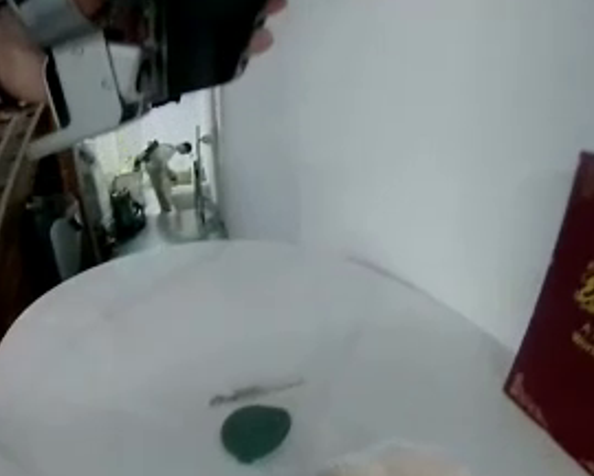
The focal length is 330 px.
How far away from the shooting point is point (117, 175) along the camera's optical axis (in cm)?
367.9

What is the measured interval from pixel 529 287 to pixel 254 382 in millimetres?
303

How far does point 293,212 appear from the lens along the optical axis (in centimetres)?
110.4

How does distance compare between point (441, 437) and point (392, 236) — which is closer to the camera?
point (441, 437)

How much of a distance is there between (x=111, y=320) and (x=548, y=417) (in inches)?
20.80

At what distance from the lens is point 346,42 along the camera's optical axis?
2.131ft

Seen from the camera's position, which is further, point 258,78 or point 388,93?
point 258,78

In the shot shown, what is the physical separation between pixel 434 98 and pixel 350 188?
0.29 m

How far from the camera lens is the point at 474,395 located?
0.835 ft

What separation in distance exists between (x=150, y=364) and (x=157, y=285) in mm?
215

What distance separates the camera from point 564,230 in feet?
0.67

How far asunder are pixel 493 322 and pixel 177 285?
1.537 feet

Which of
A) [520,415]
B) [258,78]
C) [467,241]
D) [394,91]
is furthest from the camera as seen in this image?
[258,78]

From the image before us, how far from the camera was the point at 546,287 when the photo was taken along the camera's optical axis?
218 millimetres

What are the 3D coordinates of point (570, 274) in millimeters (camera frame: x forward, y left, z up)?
(197, -202, -16)

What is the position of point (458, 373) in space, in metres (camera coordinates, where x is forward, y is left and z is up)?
(0.286, -0.162, -0.131)

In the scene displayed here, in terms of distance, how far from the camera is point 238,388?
29.3 centimetres

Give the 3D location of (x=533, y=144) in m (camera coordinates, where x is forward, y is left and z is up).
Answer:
(0.286, -0.227, 0.107)

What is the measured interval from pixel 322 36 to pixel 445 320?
69.2 centimetres

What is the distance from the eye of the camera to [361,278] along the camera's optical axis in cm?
52.2

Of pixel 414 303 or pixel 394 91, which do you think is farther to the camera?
pixel 394 91

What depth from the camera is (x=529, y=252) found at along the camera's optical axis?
0.967 feet

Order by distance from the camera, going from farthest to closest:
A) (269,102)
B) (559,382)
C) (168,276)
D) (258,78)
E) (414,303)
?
(258,78) → (269,102) → (168,276) → (414,303) → (559,382)
